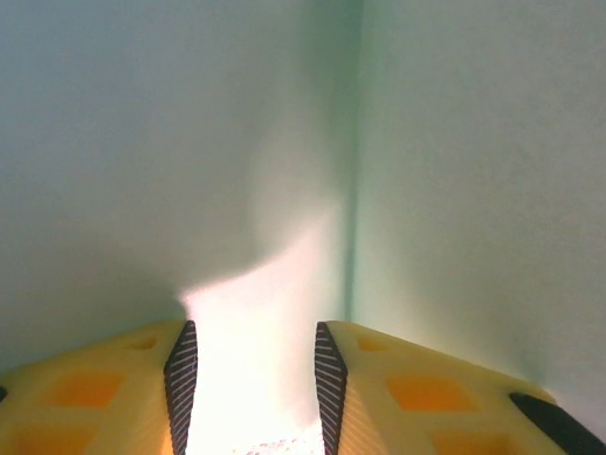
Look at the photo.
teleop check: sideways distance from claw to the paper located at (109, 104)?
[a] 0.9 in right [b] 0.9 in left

[b]

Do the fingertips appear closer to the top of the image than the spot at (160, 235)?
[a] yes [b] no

[b]

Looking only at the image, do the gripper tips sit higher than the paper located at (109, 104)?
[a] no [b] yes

[a]

